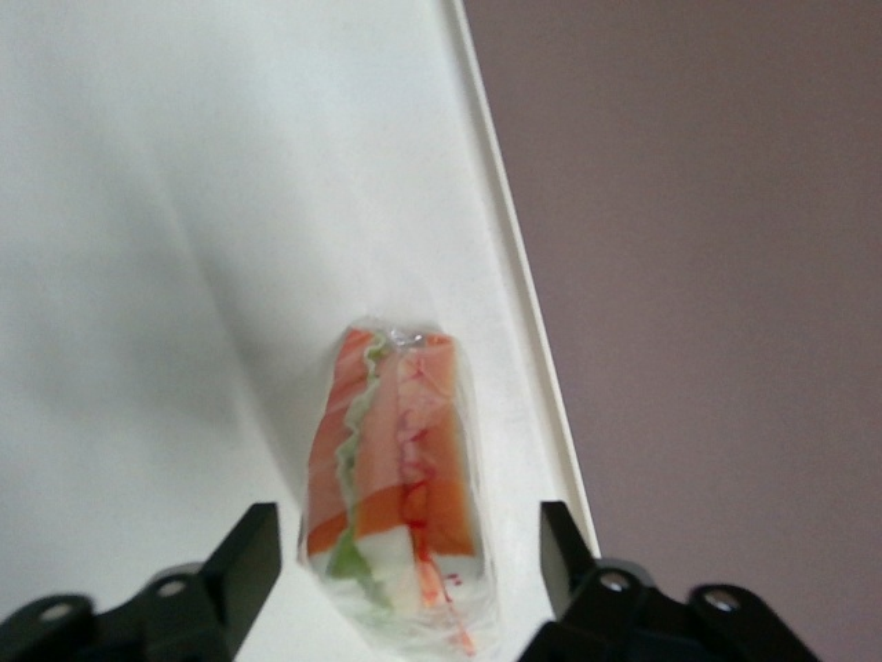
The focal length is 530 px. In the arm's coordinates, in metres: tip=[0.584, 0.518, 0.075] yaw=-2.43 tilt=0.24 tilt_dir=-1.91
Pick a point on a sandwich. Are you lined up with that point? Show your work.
Sandwich: at (393, 455)
Where the gripper would land: (413, 514)
Error right in the picture ≈ -0.006 m
Error up in the picture ≈ 0.019 m
Picture right, in the arm's axes = (cos(yaw), sin(yaw)) = (cos(-2.43), sin(-2.43)) = (-0.757, -0.653)
Picture up, in the arm's axes = (-sin(yaw), cos(yaw)) = (0.653, -0.757)
Move = error right · picture right + error up · picture up = -0.006 · (-0.757, -0.653) + 0.019 · (0.653, -0.757) = (0.017, -0.010) m
Target = tip + move = (0.584, 0.518) + (0.017, -0.010) = (0.601, 0.508) m
Length of the move = √(0.017² + (-0.010)²) = 0.01972 m
Lined up (within 0.02 m)? 0.01972 < 0.02, so yes
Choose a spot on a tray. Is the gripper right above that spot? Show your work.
Tray: at (166, 207)
Where the gripper would land: (413, 514)
Error right in the picture ≈ -0.088 m
Error up in the picture ≈ 0.105 m
Picture right, in the arm's axes = (cos(yaw), sin(yaw)) = (cos(-2.43), sin(-2.43)) = (-0.757, -0.653)
Picture up, in the arm's axes = (-sin(yaw), cos(yaw)) = (0.653, -0.757)
Move = error right · picture right + error up · picture up = -0.088 · (-0.757, -0.653) + 0.105 · (0.653, -0.757) = (0.135, -0.022) m
Target = tip + move = (0.584, 0.518) + (0.135, -0.022) = (0.719, 0.496) m
Length of the move = √(0.135² + (-0.022)²) = 0.137 m
Lined up (within 0.02 m)? 0.137 ≥ 0.02, so no
